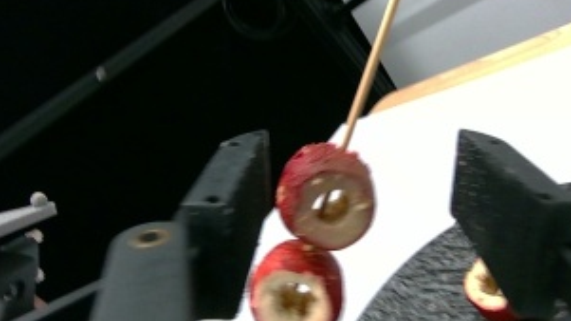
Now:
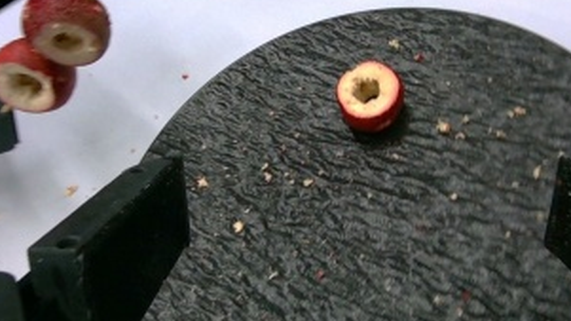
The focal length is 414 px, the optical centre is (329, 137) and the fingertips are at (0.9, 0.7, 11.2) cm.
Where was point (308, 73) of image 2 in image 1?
[435, 289]
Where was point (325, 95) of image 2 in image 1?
[458, 304]
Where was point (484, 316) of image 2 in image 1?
out of view
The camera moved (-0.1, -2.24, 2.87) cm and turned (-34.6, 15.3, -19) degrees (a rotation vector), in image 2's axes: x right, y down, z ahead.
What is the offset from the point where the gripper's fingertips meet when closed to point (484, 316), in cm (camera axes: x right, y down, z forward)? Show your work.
Same point in image 1: out of view, so can't triangulate
Depth ≈ 13.1 cm
Right of the camera = (x - centre x) * depth / focal length = (484 - 329) * 13.1 / 414 = 4.9 cm
Down from the camera = (y - centre y) * depth / focal length = (316 - 137) * 13.1 / 414 = 5.7 cm
Offset = (right, down, depth) - fingertips = (4.9, 5.7, 13.1) - (0.9, 0.7, 11.2) = (4.0, 5.0, 1.9) cm
Would closing now pinch that exact spot? no
